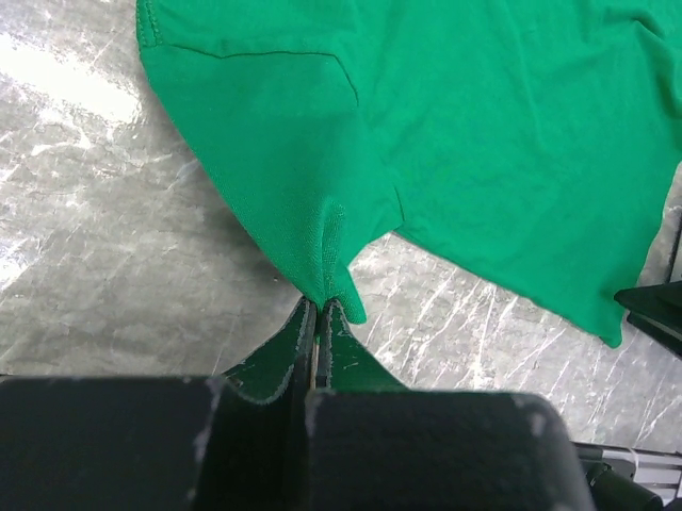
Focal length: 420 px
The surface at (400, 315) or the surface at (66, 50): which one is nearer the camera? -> Pretty sure it's the surface at (66, 50).
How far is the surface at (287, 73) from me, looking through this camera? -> Close to 23.3 centimetres.
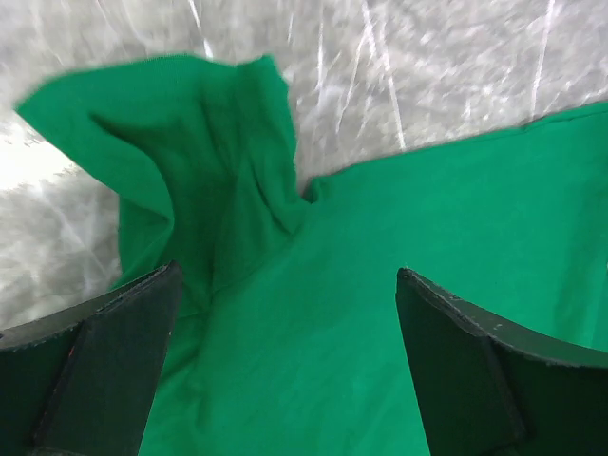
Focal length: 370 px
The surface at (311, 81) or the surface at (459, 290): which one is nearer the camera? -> Pretty sure it's the surface at (311, 81).
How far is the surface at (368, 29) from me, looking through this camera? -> Close to 21.6 centimetres.
